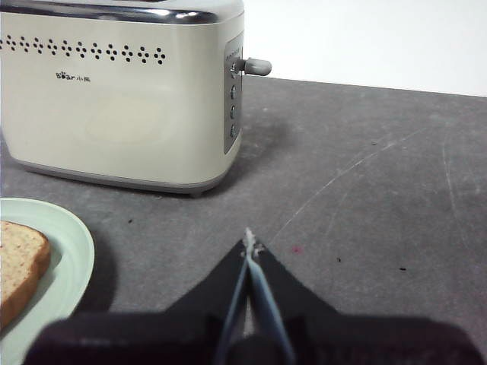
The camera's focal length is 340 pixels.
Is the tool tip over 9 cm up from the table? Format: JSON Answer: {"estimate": true}
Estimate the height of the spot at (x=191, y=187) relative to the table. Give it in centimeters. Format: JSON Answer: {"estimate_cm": 2.0}
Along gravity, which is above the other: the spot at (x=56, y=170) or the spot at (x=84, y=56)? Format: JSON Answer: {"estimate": "spot at (x=84, y=56)"}
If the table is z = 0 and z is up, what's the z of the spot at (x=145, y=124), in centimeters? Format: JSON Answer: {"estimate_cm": 8.5}
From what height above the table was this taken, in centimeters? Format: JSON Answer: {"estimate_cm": 21.5}
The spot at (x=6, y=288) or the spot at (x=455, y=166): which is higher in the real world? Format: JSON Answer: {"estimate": "spot at (x=6, y=288)"}
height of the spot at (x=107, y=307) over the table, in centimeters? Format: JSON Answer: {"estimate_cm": 0.0}
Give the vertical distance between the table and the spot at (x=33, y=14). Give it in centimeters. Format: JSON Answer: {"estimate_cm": 17.0}
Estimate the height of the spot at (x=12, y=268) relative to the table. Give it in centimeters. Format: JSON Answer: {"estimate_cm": 2.1}
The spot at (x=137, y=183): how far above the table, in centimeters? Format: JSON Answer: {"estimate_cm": 1.9}
